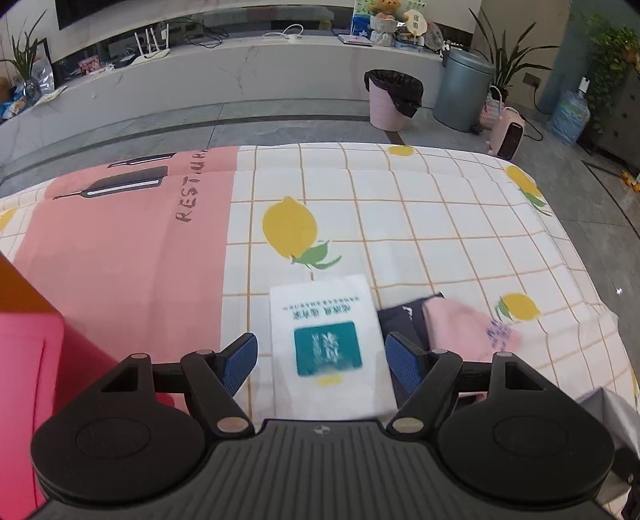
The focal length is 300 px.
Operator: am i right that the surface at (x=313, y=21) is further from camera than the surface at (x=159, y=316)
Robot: Yes
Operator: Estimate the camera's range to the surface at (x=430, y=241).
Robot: About 259 millimeters
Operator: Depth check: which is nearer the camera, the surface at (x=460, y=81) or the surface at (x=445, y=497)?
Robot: The surface at (x=445, y=497)
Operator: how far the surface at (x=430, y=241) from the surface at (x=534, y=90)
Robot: About 2229 millimeters
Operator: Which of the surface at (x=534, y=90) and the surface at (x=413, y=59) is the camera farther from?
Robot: The surface at (x=534, y=90)
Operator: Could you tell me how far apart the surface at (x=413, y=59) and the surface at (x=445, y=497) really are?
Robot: About 1566 millimeters
